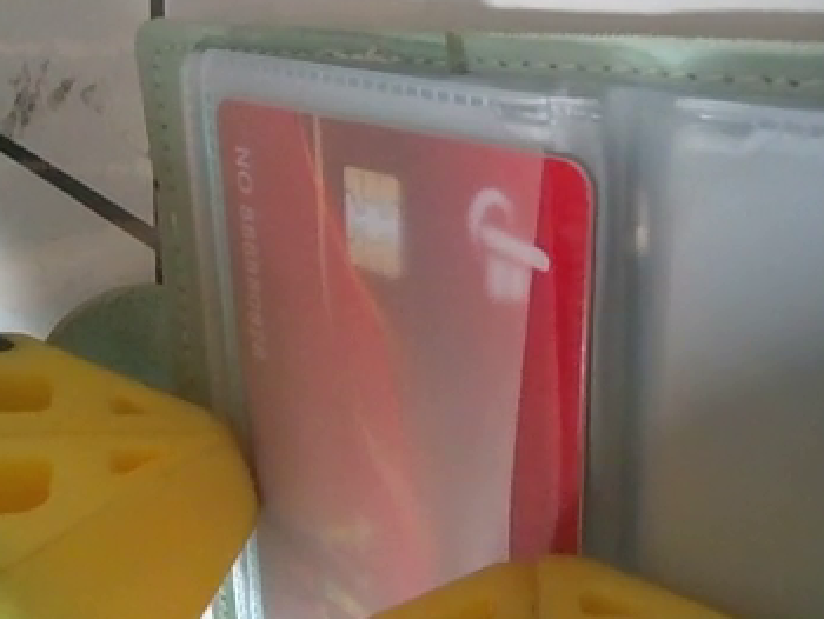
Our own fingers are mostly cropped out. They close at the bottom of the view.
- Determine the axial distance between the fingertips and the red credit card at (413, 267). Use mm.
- 21 mm
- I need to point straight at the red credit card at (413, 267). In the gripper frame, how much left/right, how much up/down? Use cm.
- 1.4 cm to the left and 2.8 cm up
